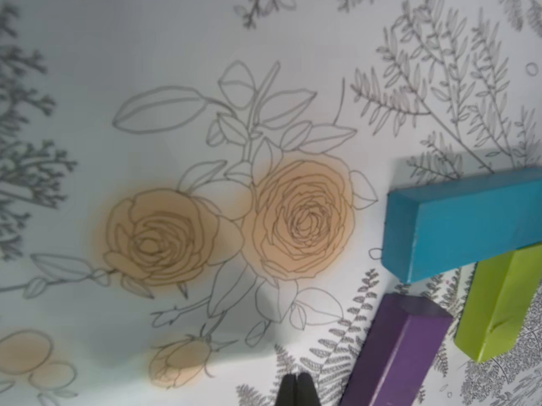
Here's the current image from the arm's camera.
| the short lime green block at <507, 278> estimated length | 5.8 centimetres |
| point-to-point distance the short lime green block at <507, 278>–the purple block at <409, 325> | 5.7 centimetres |
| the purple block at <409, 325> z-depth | 10.7 centimetres |
